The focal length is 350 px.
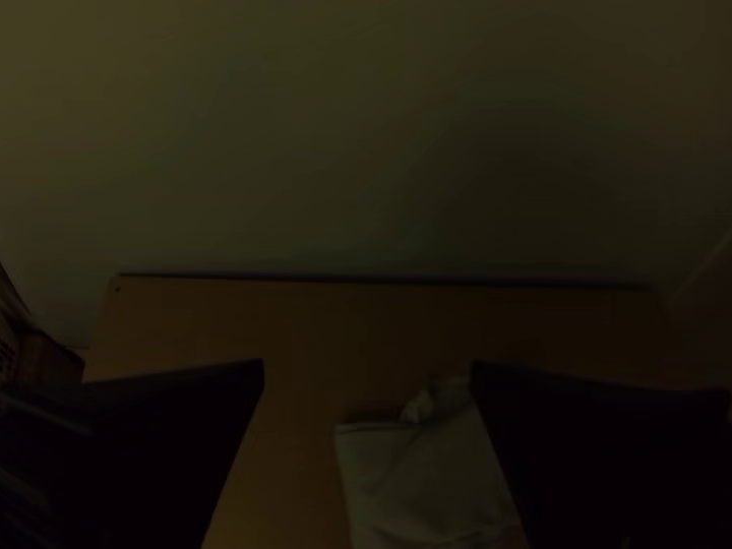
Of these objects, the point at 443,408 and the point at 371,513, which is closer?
the point at 371,513

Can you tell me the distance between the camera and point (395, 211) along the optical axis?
46.5 cm

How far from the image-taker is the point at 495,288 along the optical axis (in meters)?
0.605

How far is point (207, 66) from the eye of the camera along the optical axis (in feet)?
0.906

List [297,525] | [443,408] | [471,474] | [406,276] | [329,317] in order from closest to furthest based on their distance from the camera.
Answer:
[297,525]
[471,474]
[443,408]
[329,317]
[406,276]

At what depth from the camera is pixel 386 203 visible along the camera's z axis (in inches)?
17.84

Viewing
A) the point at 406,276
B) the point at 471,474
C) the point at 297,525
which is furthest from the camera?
the point at 406,276

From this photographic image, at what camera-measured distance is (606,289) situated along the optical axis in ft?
2.163

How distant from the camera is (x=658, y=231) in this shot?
544 mm

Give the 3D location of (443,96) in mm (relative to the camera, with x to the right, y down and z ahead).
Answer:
(82, -190, 333)

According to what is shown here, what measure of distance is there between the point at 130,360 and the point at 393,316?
15.79 inches

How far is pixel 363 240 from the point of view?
1.656ft

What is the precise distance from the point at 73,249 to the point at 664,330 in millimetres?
1238

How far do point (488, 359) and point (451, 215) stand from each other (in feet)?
0.742

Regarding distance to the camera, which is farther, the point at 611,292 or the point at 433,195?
the point at 611,292

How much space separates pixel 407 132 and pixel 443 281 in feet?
0.995

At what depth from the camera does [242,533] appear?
1.007 ft

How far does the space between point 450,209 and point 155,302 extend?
46.2 centimetres

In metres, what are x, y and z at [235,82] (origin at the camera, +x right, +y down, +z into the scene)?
(-0.131, -0.192, 0.297)

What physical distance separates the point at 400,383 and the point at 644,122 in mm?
520

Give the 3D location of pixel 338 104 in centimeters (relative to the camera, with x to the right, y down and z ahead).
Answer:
(-2.9, -17.7, 33.4)

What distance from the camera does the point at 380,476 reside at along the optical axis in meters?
0.365
